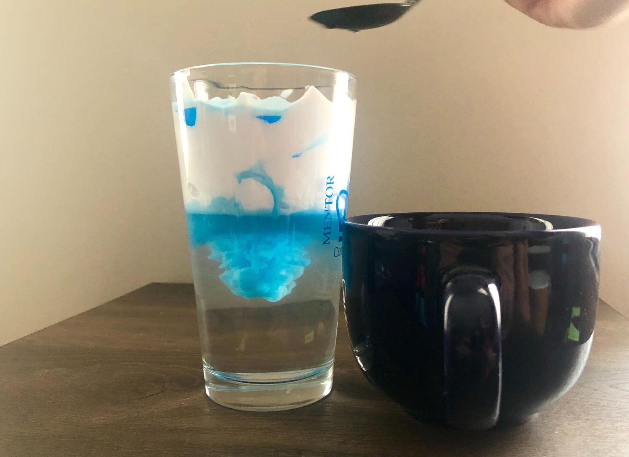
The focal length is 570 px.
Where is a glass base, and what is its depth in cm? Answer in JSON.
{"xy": [269, 387], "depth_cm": 27.8}
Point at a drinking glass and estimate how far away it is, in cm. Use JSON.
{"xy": [266, 224], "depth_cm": 27.2}
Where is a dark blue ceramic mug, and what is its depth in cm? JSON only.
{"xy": [471, 311], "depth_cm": 20.9}
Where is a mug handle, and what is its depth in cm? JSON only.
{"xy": [472, 349], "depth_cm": 21.0}
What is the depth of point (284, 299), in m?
0.280
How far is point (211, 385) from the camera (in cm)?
28.6
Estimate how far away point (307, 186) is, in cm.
27.5
